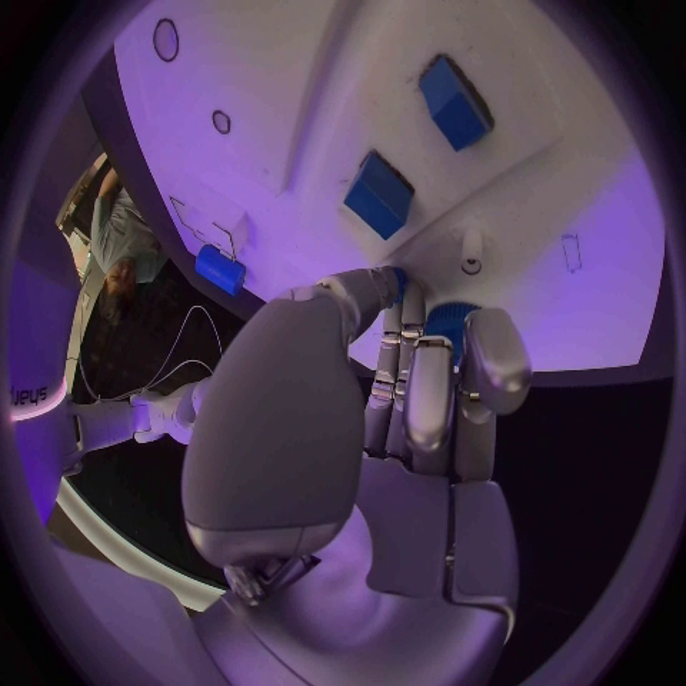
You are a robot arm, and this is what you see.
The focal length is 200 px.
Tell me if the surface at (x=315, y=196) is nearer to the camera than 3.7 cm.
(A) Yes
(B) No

(B)

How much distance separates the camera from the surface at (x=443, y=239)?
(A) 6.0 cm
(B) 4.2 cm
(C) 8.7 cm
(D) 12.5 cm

(C)

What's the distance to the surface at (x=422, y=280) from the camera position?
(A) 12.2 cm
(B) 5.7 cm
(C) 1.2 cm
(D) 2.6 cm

(A)

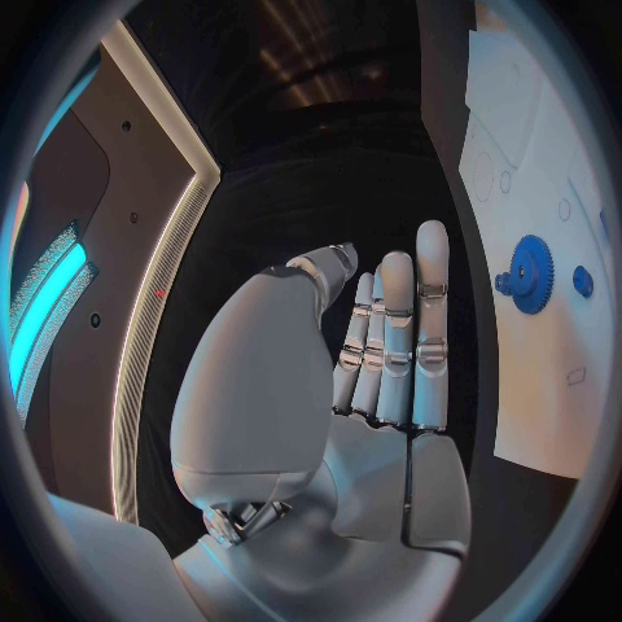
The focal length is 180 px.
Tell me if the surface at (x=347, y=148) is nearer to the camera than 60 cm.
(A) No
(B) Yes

(A)

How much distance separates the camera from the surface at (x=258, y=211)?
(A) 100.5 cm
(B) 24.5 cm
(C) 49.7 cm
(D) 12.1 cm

(A)

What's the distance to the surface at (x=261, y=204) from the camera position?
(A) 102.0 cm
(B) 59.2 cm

(A)

